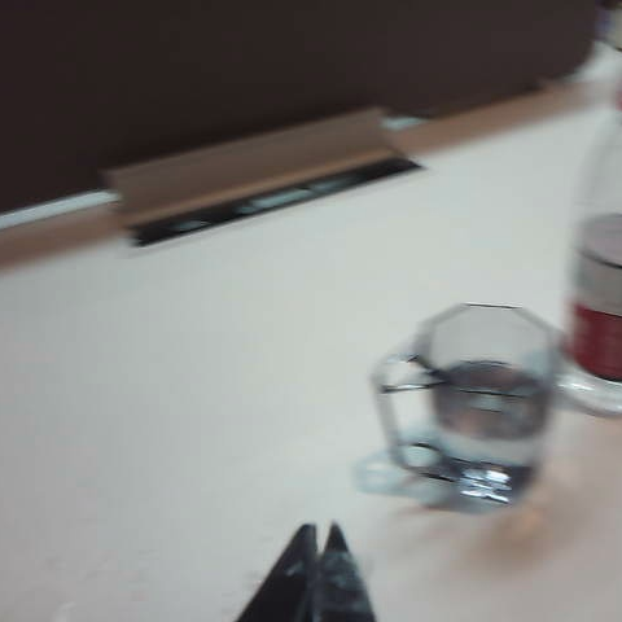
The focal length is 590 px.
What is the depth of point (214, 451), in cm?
41.5
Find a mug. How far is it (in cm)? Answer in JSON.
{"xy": [480, 362], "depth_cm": 36.7}
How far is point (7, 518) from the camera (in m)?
0.38
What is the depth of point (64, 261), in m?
0.64
